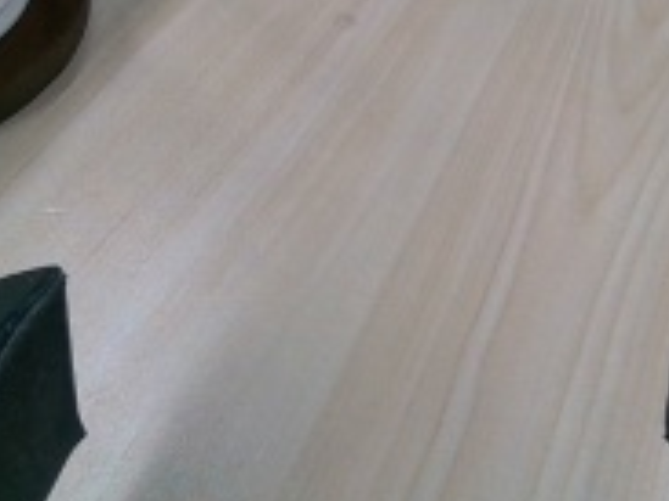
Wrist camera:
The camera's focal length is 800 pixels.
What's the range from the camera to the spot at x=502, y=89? 0.221 m
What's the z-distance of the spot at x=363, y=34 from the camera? 0.220 m
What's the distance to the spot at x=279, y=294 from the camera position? 0.170 m
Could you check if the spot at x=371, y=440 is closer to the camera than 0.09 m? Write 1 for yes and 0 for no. 0
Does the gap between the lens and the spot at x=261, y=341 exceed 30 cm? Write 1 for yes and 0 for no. 0
